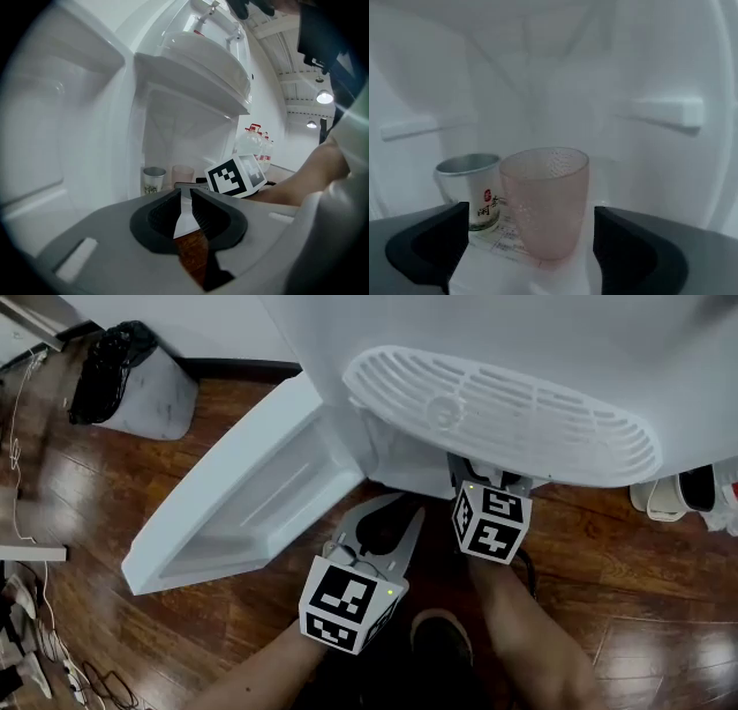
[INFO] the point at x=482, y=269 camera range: 12.4 cm
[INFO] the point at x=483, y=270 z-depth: 12.3 cm
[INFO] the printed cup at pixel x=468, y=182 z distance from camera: 14.3 cm
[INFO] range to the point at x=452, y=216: 6.1 cm
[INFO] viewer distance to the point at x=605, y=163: 21.4 cm
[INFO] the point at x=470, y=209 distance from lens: 15.3 cm
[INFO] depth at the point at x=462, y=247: 6.8 cm
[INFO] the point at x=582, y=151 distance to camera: 21.5 cm
